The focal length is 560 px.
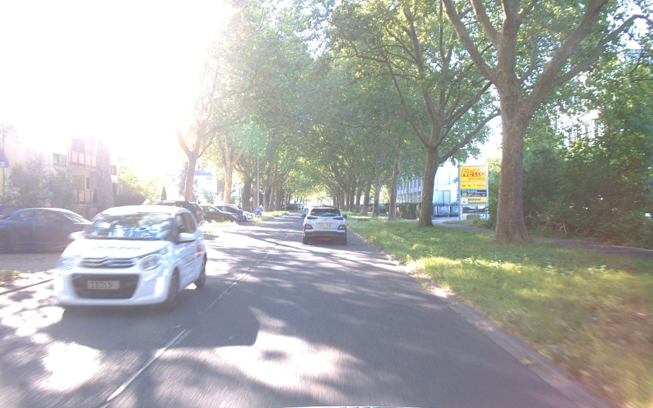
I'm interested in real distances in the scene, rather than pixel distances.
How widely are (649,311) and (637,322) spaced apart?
1068 millimetres

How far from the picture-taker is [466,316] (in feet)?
26.2

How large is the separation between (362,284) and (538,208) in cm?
2477

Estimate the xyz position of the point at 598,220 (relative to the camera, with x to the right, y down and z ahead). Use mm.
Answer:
(12262, 699, 24959)

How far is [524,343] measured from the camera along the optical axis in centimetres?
638

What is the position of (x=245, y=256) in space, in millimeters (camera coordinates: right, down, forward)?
(-2481, 1531, 17087)

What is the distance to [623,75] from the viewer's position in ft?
72.9

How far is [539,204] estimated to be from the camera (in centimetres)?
3166

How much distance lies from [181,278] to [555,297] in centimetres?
553

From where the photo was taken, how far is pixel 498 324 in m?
7.22

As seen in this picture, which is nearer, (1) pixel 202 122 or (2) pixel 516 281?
(2) pixel 516 281

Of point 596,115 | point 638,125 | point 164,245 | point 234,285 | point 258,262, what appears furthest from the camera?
point 596,115

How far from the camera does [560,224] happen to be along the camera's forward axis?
96.7ft

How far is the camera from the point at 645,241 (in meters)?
19.9

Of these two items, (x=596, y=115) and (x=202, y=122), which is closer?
(x=596, y=115)

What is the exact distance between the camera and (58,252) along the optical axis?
17865mm

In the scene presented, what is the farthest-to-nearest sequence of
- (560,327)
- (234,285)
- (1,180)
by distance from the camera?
(1,180)
(234,285)
(560,327)

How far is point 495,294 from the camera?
8.56m

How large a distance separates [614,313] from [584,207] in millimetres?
20520

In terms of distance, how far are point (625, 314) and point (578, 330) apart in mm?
1291

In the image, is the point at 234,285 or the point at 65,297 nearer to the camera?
the point at 65,297

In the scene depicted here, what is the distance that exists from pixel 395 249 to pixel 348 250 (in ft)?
7.96

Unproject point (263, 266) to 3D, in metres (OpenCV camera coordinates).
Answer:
(-1.60, 1.51, 14.21)
